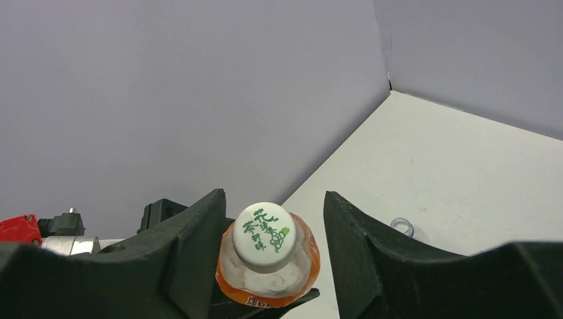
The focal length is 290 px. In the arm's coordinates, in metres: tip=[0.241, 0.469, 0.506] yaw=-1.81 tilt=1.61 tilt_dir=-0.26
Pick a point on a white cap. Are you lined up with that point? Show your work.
White cap: pixel (264, 232)
Going straight down, the gripper lands: below the image
Offset right in the image ≈ -0.002 m
Offset up in the image ≈ -0.023 m (as if seen from straight overhead; perspective puts the point's pixel above the landing spot)
Image right, in the arm's axes = (cos(yaw), sin(yaw)) = (cos(-1.81), sin(-1.81)) = (-0.237, -0.972)
Image up, in the arm's axes = (-sin(yaw), cos(yaw)) = (0.972, -0.237)
Move = offset right · image right + offset up · image up = -0.002 · (-0.237, -0.972) + (-0.023) · (0.972, -0.237) = (-0.022, 0.007) m
Target = tip + move = (0.241, 0.469) + (-0.022, 0.007) = (0.219, 0.476) m
Length of the move = √((-0.022)² + 0.007²) = 0.023 m
Lined up (within 0.02 m)? 0.023 ≥ 0.02, so no
